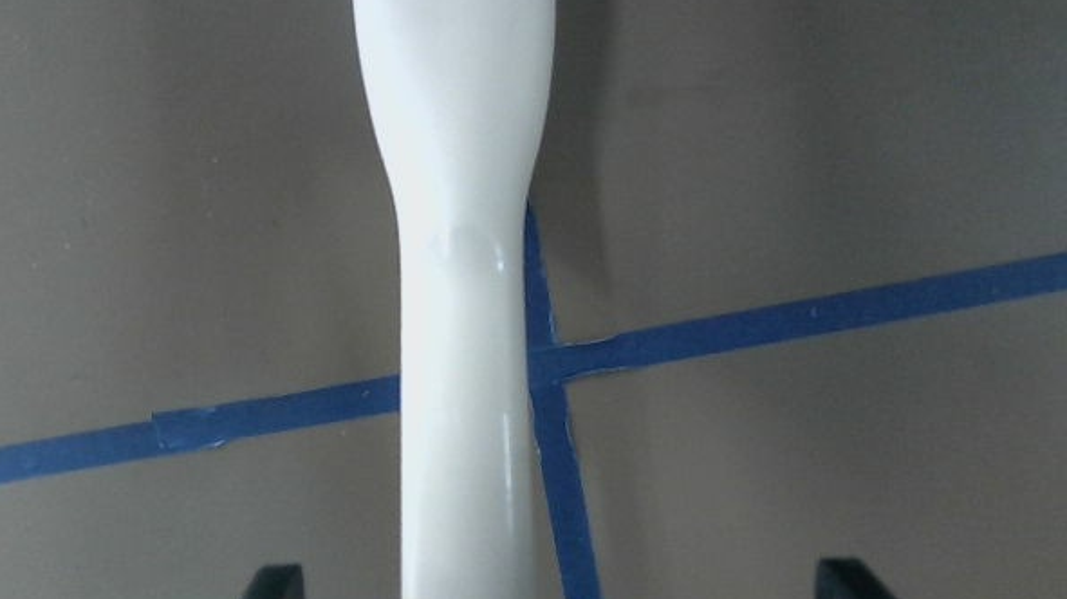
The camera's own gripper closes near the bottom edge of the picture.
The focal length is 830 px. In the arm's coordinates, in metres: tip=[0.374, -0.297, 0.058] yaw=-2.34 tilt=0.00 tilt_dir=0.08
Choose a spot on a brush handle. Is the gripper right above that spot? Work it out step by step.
Brush handle: at (455, 298)
Where the gripper would land: (540, 481)
Offset right in the image: about -0.018 m
Offset up in the image: about 0.056 m
Image right, in the arm's axes = (cos(yaw), sin(yaw)) = (cos(-2.34), sin(-2.34)) = (-0.696, -0.718)
Image up, in the arm's axes = (-sin(yaw), cos(yaw)) = (0.718, -0.696)
Move = offset right * image right + offset up * image up = -0.018 * (-0.696, -0.718) + 0.056 * (0.718, -0.696) = (0.053, -0.026) m
Goal = tip + move = (0.374, -0.297) + (0.053, -0.026) = (0.427, -0.323) m
Distance to move = sqrt(0.053^2 + (-0.026)^2) = 0.059 m
Lined up (within 0.02 m)? 0.059 >= 0.02, so no
